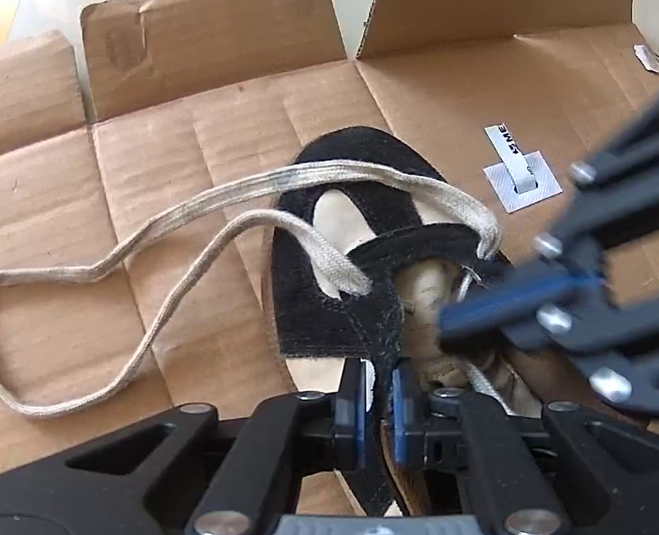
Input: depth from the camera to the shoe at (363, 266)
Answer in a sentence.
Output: The range from the camera to the shoe at (363, 266) is 18.4 cm.
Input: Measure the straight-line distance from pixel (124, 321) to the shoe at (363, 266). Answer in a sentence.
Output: The vector from pixel (124, 321) to the shoe at (363, 266) has a length of 11.0 cm.
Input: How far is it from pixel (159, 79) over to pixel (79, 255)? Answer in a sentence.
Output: Taking depth into account, pixel (159, 79) and pixel (79, 255) are 9.9 cm apart.
